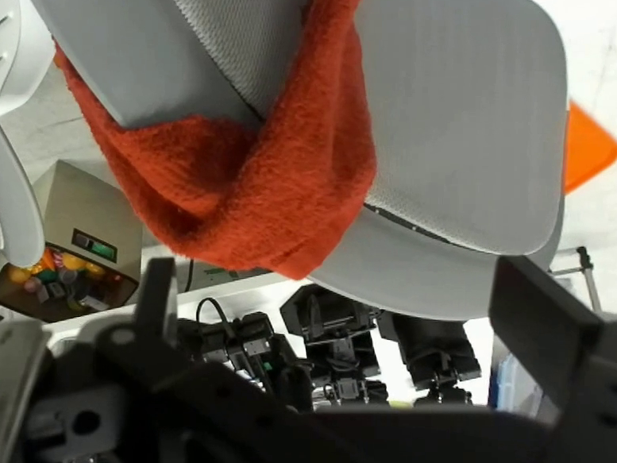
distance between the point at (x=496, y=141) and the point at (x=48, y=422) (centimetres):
35.9
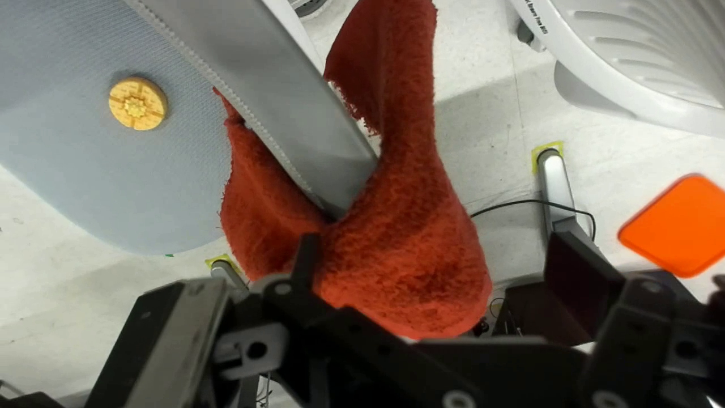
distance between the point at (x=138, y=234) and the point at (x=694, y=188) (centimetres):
149.6
